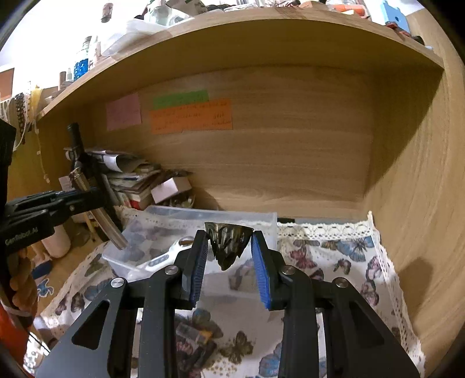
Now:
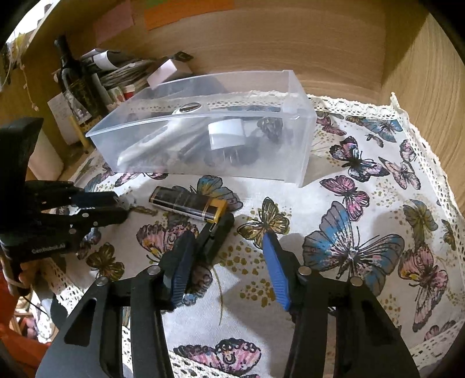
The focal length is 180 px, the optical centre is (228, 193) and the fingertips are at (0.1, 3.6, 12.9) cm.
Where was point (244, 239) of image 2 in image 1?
[222, 356]
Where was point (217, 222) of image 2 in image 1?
[206, 345]
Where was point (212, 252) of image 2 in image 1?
[202, 361]
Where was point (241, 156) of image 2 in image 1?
[226, 294]
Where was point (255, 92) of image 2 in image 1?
[245, 221]
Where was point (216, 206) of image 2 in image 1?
[205, 335]
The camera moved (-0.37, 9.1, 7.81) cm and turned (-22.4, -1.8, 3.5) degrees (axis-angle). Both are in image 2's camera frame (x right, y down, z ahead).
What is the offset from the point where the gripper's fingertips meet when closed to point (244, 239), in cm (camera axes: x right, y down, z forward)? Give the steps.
Match in image 1: (222, 356)
Lens distortion: too large to triangulate
Estimated depth ≈ 13.9 cm
Right of the camera ≈ 1.3 cm
Down from the camera ≈ 3.7 cm
From the fingertips = (right, down, depth) - fingertips = (1.3, 3.7, 13.9) - (0.1, 3.6, 12.9) = (1.2, 0.1, 1.0) cm
Between the fingers? maybe
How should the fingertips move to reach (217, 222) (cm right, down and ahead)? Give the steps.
Match in image 1: (206, 345)
Lens distortion: too large to triangulate
Estimated depth ≈ 14.4 cm
Right of the camera = (x - centre x) * depth / focal length = (217 - 228) * 14.4 / 180 = -0.9 cm
Down from the camera = (y - centre y) * depth / focal length = (222 - 193) * 14.4 / 180 = 2.3 cm
From the fingertips = (right, down, depth) - fingertips = (-0.9, 2.3, 14.4) - (0.1, 3.6, 12.9) = (-1.0, -1.3, 1.5) cm
Between the fingers? no
